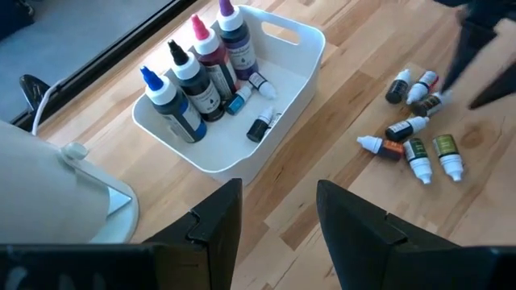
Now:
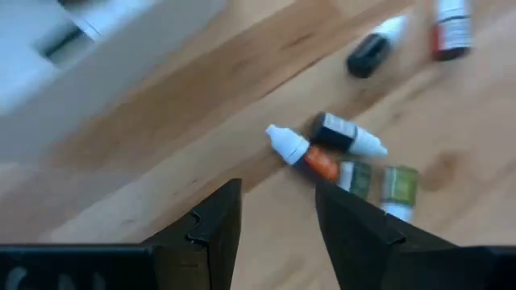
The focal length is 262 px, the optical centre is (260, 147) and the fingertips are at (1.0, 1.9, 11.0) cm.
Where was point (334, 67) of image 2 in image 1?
[380, 102]
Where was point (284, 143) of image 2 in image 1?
[368, 143]
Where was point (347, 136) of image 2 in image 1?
[407, 127]
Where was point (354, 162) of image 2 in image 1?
[409, 139]
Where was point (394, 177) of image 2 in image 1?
[437, 142]
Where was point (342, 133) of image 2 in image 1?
[403, 128]
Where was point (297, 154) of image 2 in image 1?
[377, 146]
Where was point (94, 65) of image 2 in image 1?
[270, 136]
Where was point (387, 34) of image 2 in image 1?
[402, 78]
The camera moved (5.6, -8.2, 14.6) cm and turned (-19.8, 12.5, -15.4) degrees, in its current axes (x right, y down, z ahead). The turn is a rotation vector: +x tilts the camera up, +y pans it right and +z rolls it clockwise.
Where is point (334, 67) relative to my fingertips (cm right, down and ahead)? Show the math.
In image 1: (380, 102)
Lens distortion: small
Corrected for the turn = (380, 102) rotated by (19.8, -12.5, 15.4) degrees = (345, 36)
Shift in y = 36 − 67 = -31 px
Pixels from centre = 36 − 147 = -111 px
Depth = (focal length × move down − pixels from centre × move ahead) ÷ shift = (262 × (-8.2) − (-111) × 14.6) ÷ (-31) = (-2148.4 − (-1620.6)) ÷ (-31) = -527.8 ÷ (-31) = 17.0 cm
Right of the camera = (x − centre x) × depth ÷ focal length = (334 − 260) × 17.0 ÷ 262 = 4.8 cm
Down from the camera = (y − centre y) × depth ÷ focal length = (67 − 147) × 17.0 ÷ 262 = -5.2 cm
From the fingertips = (right, down, depth) − fingertips = (4.8, -5.2, 17.0) − (1.0, 1.9, 11.0) = (3.8, -7.1, 6.0) cm
Would the fingertips close on that exact spot? no
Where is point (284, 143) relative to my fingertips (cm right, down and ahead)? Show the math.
In image 1: (368, 143)
Lens distortion: small
Corrected for the turn = (368, 143) rotated by (19.8, -12.5, 15.4) degrees = (319, 74)
Shift in y = 74 − 143 = -69 px
Pixels from centre = 74 − 147 = -73 px
Depth = (focal length × move down − pixels from centre × move ahead) ÷ shift = (262 × (-8.2) − (-73) × 14.6) ÷ (-69) = (-2148.4 − (-1065.8)) ÷ (-69) = -1082.6 ÷ (-69) = 15.7 cm
Right of the camera = (x − centre x) × depth ÷ focal length = (284 − 260) × 15.7 ÷ 262 = 1.4 cm
Down from the camera = (y − centre y) × depth ÷ focal length = (143 − 147) × 15.7 ÷ 262 = -0.2 cm
From the fingertips = (right, down, depth) − fingertips = (1.4, -0.2, 15.7) − (1.0, 1.9, 11.0) = (0.4, -2.1, 4.7) cm
Would the fingertips close on that exact spot? no
